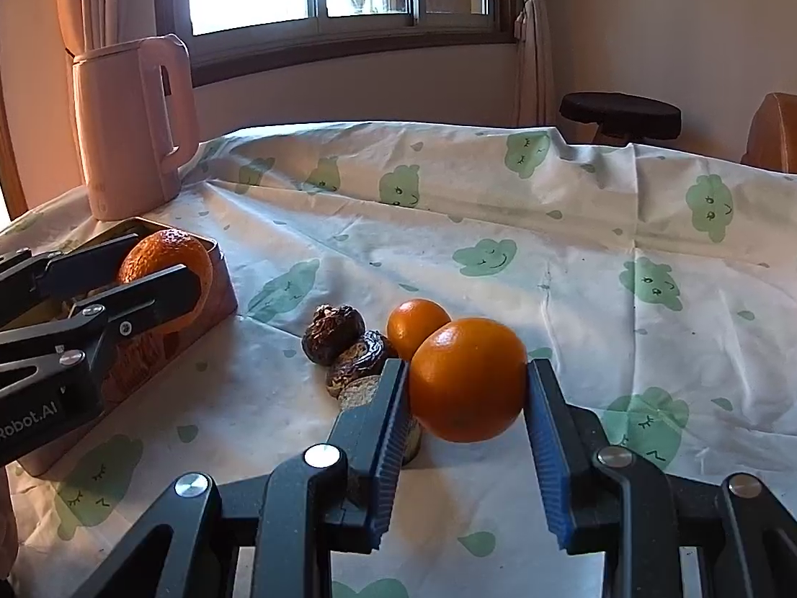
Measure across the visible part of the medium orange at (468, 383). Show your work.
Real size ≈ 3.5 cm
Opposite edges: (468, 318), (468, 442)
Apparent size = 442 − 318 = 124 px
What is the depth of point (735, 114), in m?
1.920
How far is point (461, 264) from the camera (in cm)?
32.5
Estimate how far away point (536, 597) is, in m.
0.120
